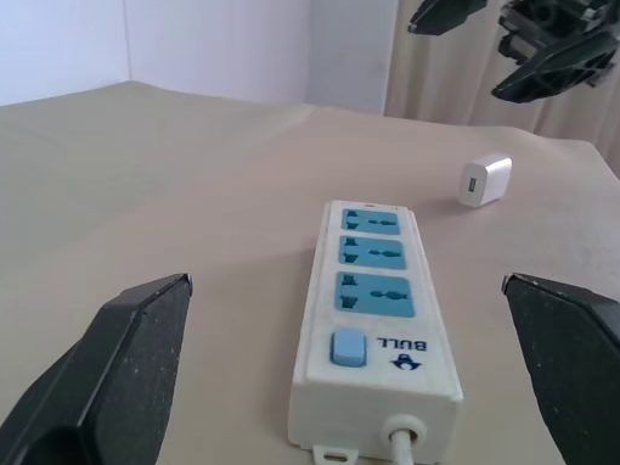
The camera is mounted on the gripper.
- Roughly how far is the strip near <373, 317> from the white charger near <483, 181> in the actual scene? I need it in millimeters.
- Approximately 253 mm.
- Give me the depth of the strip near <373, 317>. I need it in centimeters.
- Close to 18.8 cm.
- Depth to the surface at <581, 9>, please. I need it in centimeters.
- 26.5 cm or so.
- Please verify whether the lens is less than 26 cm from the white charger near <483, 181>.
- No.
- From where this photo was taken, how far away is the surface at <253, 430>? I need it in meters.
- Looks like 0.178 m.
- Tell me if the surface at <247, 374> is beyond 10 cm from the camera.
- Yes.
